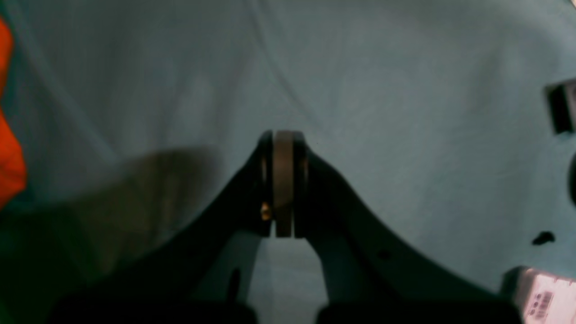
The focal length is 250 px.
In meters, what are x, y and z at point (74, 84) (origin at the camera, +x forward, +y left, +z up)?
(0.150, 0.131, 0.048)

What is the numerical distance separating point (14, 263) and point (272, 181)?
0.18m

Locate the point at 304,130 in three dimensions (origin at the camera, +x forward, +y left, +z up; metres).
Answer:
(0.165, -0.011, 0.021)

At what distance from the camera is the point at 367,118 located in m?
0.17

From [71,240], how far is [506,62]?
321mm

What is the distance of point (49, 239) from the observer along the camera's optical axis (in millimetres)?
147

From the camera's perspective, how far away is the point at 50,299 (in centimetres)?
14.8

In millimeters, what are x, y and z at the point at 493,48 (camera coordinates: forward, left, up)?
(180, -151, 84)

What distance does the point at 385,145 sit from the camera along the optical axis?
17.2cm

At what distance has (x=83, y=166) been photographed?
0.15m

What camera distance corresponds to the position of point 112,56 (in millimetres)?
152

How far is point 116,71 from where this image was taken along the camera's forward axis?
152 millimetres

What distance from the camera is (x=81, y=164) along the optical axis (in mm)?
150

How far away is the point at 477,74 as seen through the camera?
0.588ft

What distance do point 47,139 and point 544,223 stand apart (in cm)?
35.4

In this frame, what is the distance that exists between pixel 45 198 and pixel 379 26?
24.1cm

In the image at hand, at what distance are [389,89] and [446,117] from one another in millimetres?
47

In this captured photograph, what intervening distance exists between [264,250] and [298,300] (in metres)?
0.04
